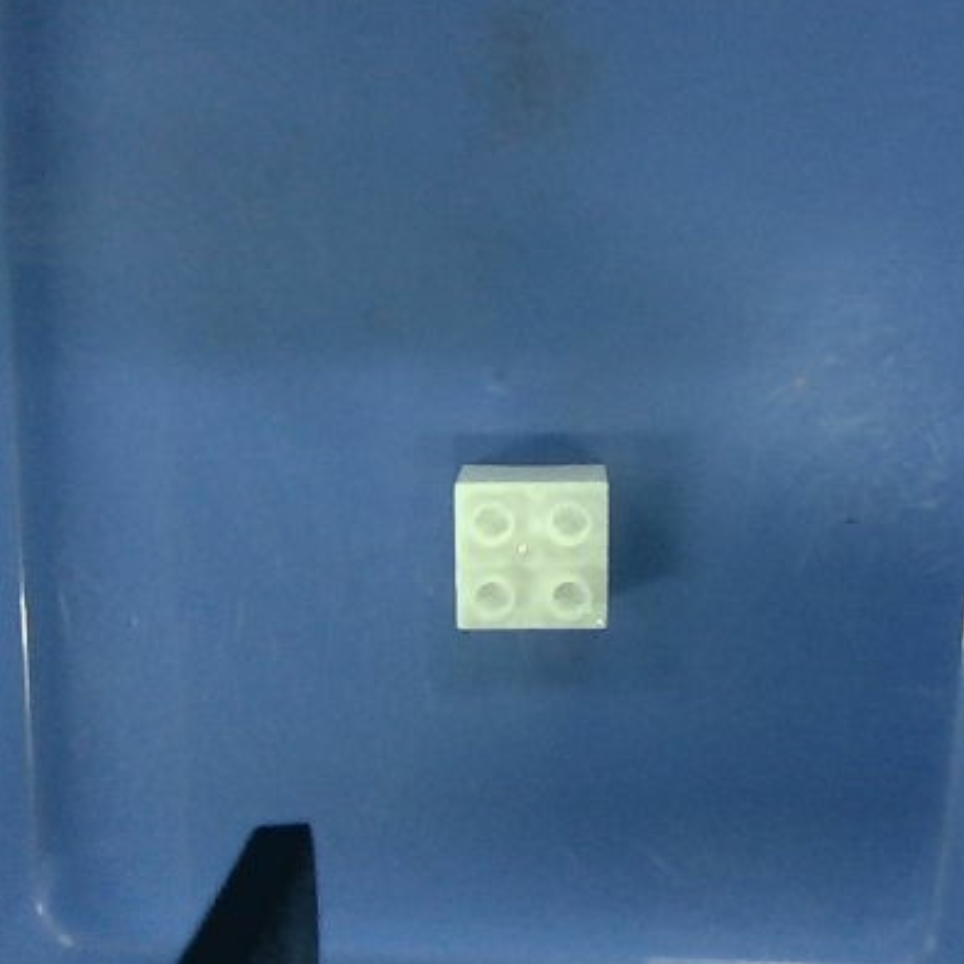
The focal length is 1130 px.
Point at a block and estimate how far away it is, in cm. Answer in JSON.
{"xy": [529, 522], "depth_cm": 24.2}
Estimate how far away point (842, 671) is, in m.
0.270
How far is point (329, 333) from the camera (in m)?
0.253
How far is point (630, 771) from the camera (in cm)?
27.5
